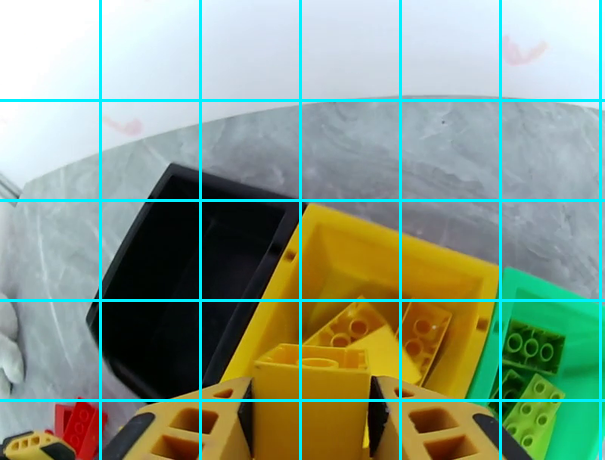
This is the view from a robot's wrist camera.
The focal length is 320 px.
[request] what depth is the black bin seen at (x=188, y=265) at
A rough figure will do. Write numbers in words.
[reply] eleven inches
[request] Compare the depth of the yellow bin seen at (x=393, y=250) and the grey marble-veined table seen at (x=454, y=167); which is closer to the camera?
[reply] the yellow bin
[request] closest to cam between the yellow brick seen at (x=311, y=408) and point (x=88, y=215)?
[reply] the yellow brick seen at (x=311, y=408)
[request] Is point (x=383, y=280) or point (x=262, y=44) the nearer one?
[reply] point (x=383, y=280)
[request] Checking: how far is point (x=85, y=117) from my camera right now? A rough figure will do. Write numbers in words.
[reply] thirteen inches
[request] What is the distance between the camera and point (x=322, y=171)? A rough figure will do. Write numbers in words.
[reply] twelve inches
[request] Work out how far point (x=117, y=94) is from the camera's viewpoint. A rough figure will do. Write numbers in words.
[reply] twelve inches
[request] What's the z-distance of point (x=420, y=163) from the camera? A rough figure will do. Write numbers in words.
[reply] eleven inches
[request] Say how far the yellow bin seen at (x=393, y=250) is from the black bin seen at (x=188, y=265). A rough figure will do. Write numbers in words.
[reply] seven inches
